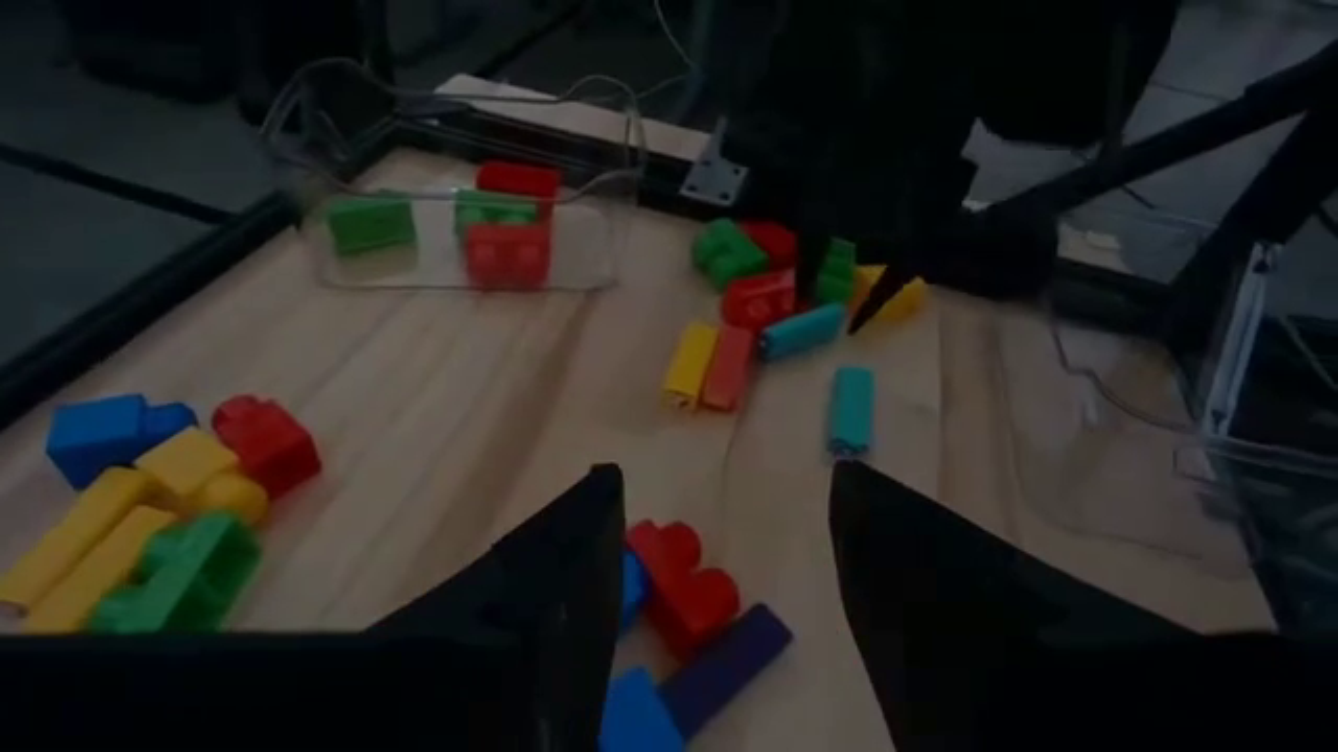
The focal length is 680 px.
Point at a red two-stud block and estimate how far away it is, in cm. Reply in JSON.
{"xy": [509, 249], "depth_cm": 51.0}
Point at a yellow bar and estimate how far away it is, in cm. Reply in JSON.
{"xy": [684, 377], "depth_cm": 45.8}
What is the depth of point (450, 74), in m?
2.694
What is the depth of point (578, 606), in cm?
7.4
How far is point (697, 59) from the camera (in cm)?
270.8
